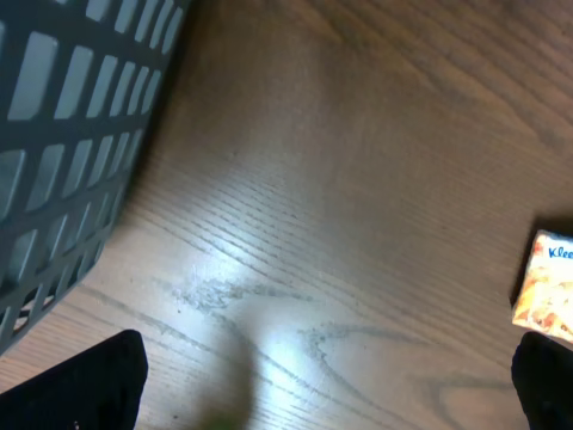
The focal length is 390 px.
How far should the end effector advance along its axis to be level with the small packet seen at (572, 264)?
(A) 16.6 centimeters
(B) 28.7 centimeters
(A) 16.6 centimeters
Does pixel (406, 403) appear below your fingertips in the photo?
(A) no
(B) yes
(B) yes
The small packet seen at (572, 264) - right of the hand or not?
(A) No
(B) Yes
(B) Yes
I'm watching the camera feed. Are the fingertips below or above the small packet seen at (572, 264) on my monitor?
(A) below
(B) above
(A) below
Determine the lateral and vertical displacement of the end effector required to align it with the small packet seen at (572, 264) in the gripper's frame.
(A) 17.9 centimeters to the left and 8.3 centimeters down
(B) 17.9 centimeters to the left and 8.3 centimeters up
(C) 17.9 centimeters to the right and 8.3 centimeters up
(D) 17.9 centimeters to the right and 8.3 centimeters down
(D) 17.9 centimeters to the right and 8.3 centimeters down
